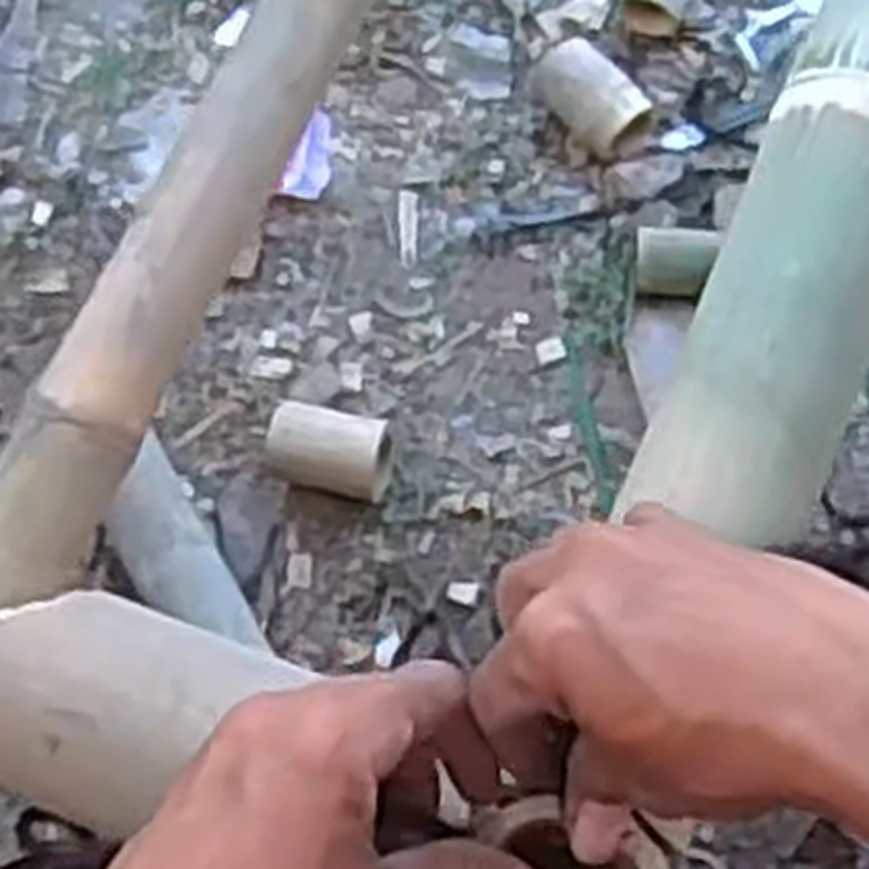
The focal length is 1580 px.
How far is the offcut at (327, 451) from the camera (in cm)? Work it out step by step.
Endpoints: (264, 439), (389, 466)
Real span ≈ 10.8 cm
Apparent span = √((389 − 264)² + (466 − 439)²) = 128 px
Distance = focal length × real span ÷ apparent span = 1580 × 10.8 ÷ 128 = 133.3 cm
